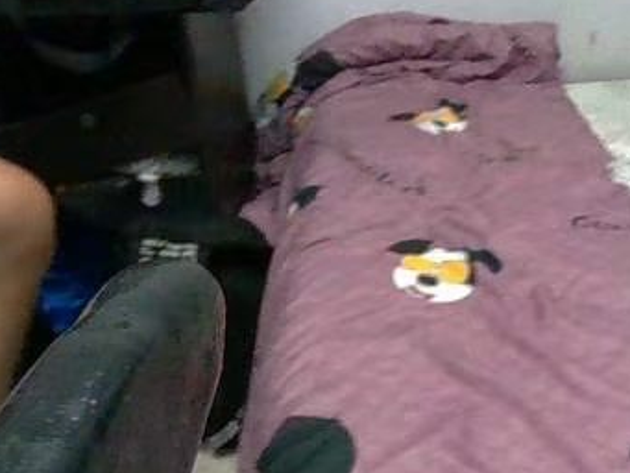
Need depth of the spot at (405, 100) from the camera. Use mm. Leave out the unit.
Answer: 1294
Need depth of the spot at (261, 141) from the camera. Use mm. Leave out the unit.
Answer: 1465
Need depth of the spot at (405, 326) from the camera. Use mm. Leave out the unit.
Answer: 740
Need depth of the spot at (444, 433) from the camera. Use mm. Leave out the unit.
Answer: 590
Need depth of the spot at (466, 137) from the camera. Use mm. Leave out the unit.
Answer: 1146
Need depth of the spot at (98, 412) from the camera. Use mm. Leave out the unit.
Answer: 67
